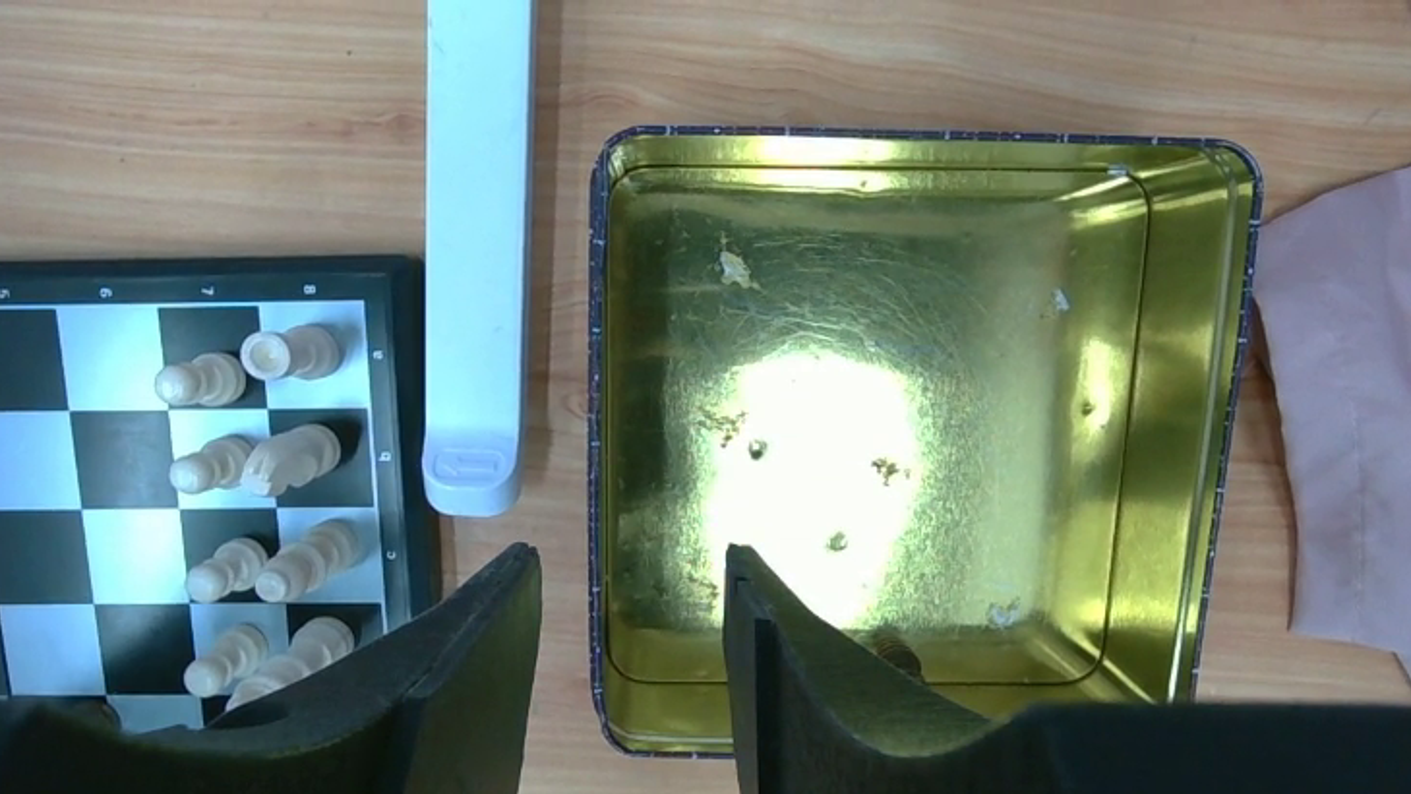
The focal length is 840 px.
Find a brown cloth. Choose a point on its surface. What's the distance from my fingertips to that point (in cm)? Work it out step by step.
Where the fingertips would meet: pixel (630, 570), depth: about 14.9 cm
Brown cloth: pixel (1375, 256), depth: about 24.6 cm
Forward = object depth - fingertip depth = 24.6 - 14.9 = 9.7 cm
Right of the fingertips: about 21.8 cm
Down from the fingertips: about -8.0 cm
Distance = sqrt(forward^2 + right^2 + down^2) = sqrt(9.7^2 + 21.8^2 + (-8.0)^2) = 25.2 cm
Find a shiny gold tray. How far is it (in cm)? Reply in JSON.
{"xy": [920, 330], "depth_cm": 26.4}
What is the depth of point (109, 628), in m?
0.269
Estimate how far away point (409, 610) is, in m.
0.268
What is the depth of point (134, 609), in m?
0.268
